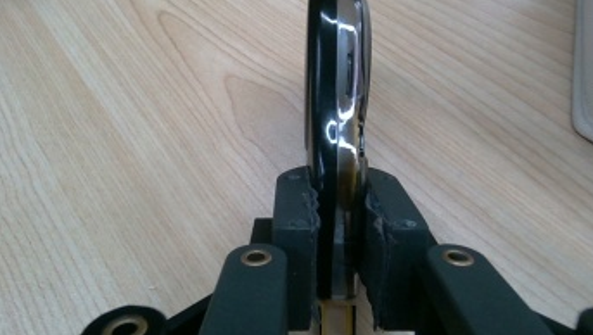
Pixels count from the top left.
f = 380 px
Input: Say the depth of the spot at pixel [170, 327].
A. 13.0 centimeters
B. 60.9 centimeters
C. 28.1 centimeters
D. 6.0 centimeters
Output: D.
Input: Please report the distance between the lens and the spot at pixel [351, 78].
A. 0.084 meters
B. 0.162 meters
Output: A.
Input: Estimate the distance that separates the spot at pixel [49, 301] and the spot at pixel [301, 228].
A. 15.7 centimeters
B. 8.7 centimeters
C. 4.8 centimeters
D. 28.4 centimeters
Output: B.
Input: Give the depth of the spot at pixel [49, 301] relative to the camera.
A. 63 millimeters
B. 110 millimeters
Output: B.
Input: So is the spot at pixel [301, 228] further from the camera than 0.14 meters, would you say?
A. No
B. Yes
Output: A.
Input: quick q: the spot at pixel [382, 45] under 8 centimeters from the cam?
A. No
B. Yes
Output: A.
